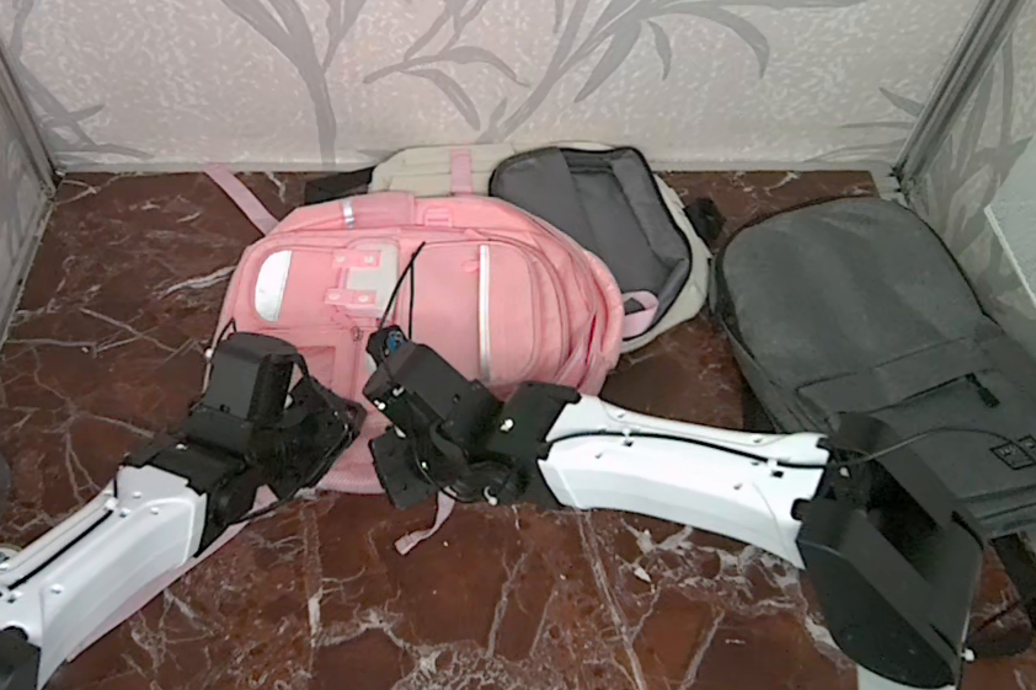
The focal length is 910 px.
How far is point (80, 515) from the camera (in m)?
0.554
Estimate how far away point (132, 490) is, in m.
0.590
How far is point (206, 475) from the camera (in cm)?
62.4
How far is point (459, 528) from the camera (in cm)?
91.7
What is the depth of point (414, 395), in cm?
66.3
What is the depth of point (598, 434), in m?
0.590
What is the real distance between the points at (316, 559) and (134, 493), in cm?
35.3
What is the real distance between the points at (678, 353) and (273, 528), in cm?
49.2
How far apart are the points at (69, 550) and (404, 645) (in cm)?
42.0
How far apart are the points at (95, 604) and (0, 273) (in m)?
0.763
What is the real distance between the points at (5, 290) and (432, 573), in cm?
67.1
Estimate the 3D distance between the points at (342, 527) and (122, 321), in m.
0.379
